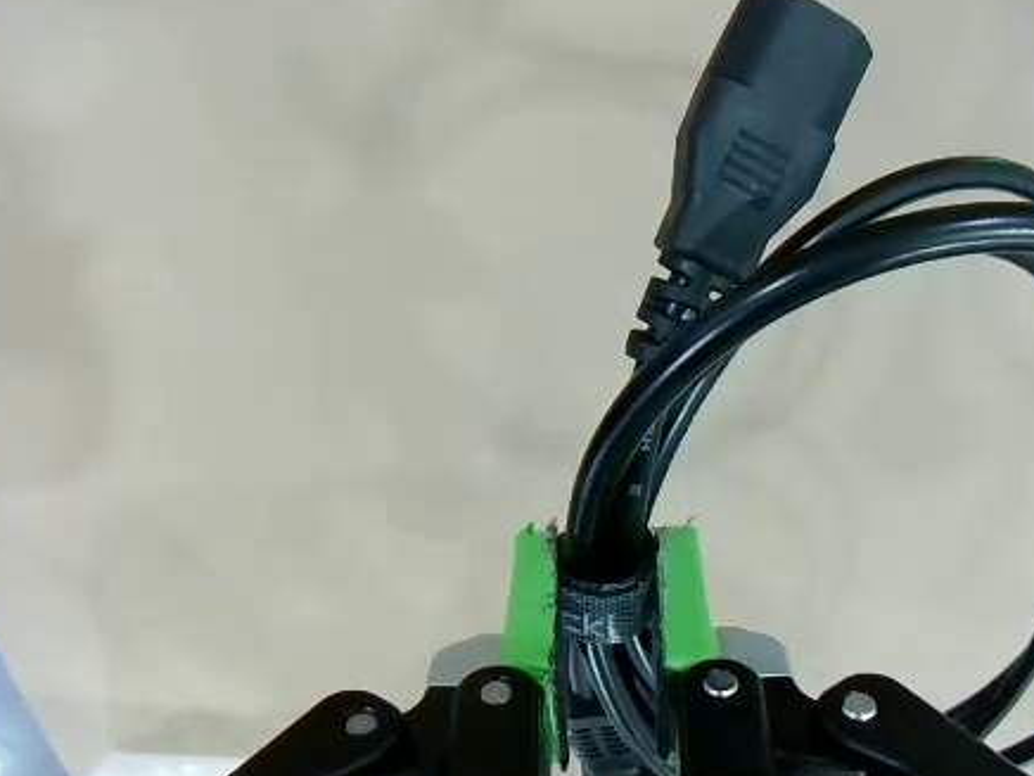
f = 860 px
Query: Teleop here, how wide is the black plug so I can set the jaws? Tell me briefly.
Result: 20mm
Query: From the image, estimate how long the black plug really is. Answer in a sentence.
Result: I make the black plug about 53mm.
